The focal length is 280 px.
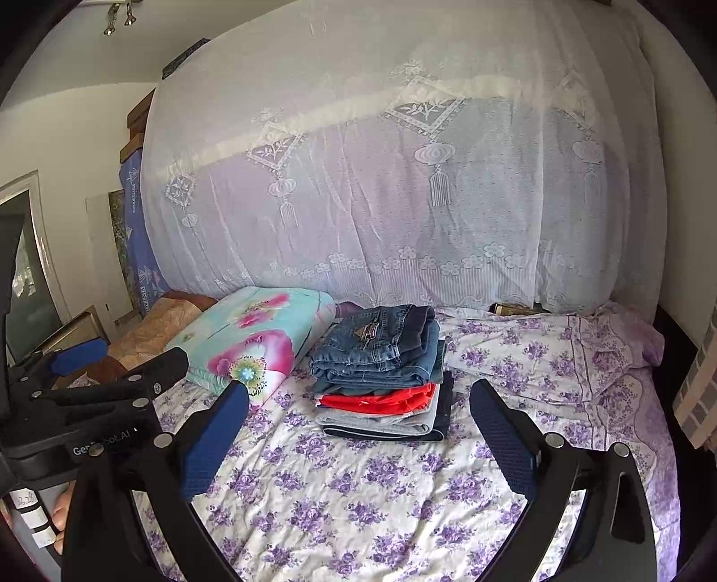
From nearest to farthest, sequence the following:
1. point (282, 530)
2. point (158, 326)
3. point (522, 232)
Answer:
point (282, 530), point (522, 232), point (158, 326)

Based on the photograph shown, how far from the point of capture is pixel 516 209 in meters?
0.52

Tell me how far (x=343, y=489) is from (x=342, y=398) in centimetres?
17.9

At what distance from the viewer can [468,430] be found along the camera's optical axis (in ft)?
1.62

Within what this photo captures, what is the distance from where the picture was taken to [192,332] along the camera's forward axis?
0.76 meters

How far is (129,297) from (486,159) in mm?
2063

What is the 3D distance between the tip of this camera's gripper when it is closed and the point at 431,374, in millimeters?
352

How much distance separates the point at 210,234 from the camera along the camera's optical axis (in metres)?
0.90

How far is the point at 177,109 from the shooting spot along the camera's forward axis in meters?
0.68

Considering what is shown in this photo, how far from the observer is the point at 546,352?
1.839 ft

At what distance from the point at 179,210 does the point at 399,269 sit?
0.87 m

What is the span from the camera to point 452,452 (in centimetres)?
45.1

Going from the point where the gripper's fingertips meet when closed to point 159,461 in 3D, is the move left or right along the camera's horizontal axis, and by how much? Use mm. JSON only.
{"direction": "left", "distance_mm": 61}

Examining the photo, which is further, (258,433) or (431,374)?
(258,433)

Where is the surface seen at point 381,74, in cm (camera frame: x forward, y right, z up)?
(52.1, 5.3, 59.0)

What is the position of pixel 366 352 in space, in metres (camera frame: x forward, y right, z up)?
(0.474, 0.011, -0.082)

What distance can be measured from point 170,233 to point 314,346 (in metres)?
0.80

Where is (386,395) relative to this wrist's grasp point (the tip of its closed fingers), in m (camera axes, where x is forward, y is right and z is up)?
(0.349, 0.047, -0.127)

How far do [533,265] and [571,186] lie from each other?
21.8 centimetres

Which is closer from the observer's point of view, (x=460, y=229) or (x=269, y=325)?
(x=460, y=229)

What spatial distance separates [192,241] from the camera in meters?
0.93

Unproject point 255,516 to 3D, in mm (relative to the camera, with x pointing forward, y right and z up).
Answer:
(364, -191, -384)

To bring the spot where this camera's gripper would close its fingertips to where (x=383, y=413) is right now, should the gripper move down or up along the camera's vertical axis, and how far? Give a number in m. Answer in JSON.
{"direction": "down", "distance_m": 0.163}

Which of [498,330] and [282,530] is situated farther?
[498,330]

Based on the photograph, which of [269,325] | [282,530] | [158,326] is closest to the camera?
[282,530]

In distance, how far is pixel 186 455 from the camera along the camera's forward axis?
6.3 cm

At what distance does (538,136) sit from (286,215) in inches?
28.59
